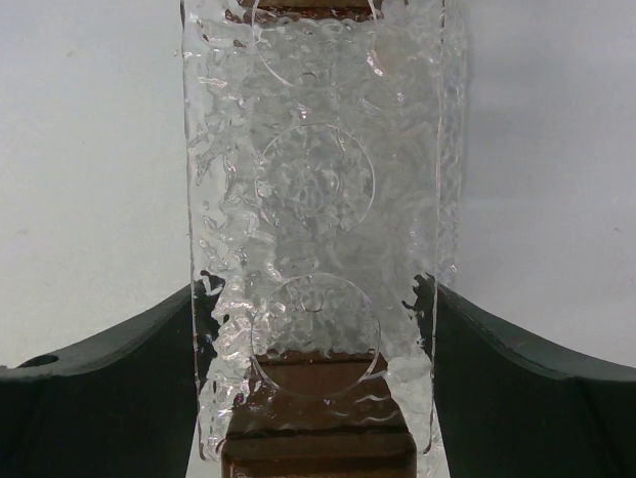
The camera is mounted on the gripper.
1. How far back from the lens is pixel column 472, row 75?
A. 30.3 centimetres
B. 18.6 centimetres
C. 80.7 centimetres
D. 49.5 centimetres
B
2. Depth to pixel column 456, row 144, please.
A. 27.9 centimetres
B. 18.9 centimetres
B
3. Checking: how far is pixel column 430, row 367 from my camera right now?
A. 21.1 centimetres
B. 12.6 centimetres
B
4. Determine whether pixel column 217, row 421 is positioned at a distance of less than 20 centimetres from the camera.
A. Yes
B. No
A
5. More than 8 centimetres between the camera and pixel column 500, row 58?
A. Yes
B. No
A
